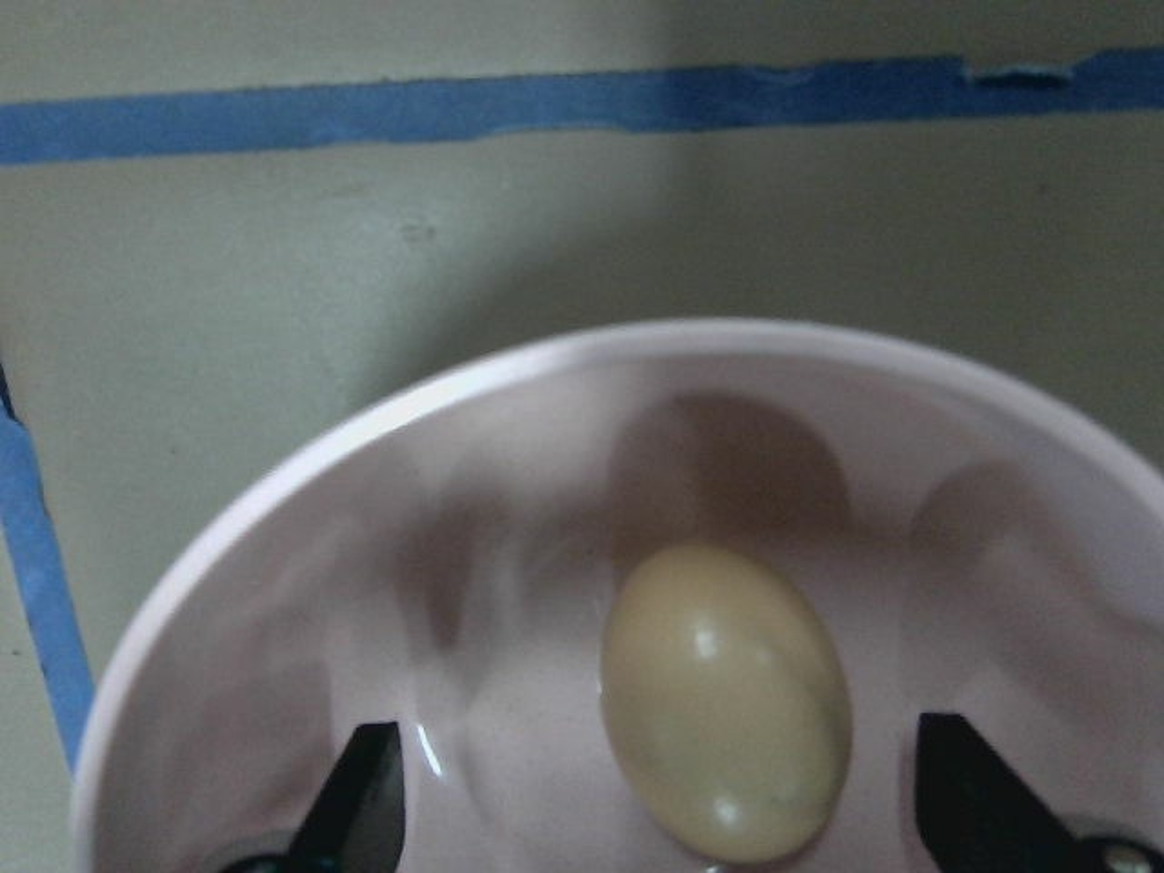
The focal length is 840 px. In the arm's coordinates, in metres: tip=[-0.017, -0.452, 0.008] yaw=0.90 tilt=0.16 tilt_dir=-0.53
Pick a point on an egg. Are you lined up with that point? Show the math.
Egg: pixel (724, 695)
Where the gripper would land: (652, 742)
Error right in the image ~ 0.011 m
Error up in the image ~ 0.020 m
Image right, in the arm's axes = (cos(yaw), sin(yaw)) = (cos(0.90), sin(0.90)) = (0.622, 0.783)
Image up, in the arm's axes = (-sin(yaw), cos(yaw)) = (-0.783, 0.622)
Move = error right * image right + error up * image up = 0.011 * (0.622, 0.783) + 0.020 * (-0.783, 0.622) = (-0.009, 0.021) m
Target = tip + move = (-0.017, -0.452) + (-0.009, 0.021) = (-0.026, -0.431) m
Length of the move = sqrt((-0.009)**2 + 0.021**2) = 0.023 m
Lined up (within 0.02 m)? 0.023 >= 0.02, so no
